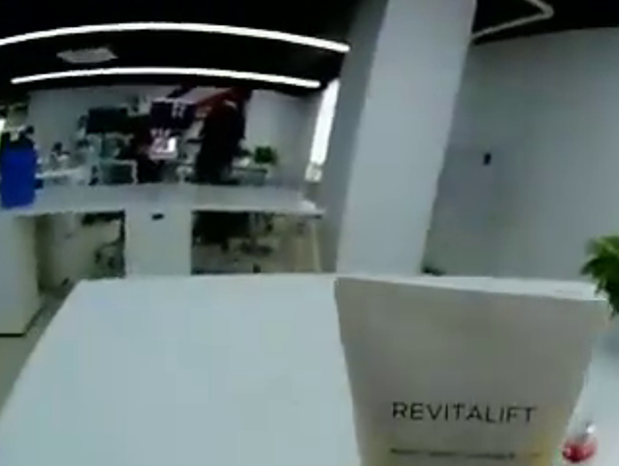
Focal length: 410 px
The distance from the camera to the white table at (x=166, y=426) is 18.4 in.
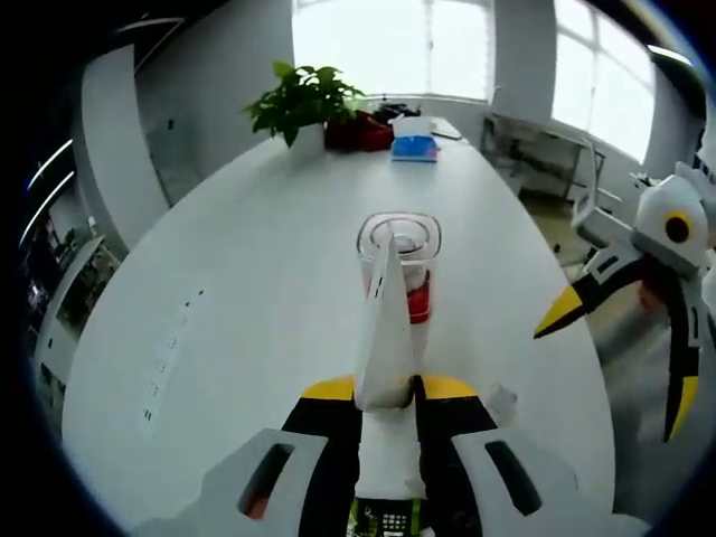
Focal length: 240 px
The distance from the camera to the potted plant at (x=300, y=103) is 21.5 in.
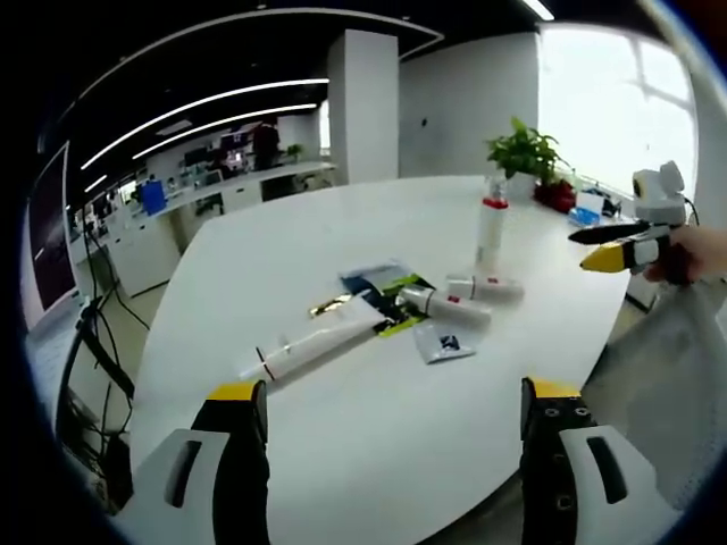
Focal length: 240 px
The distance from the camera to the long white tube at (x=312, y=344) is 9.7 in.
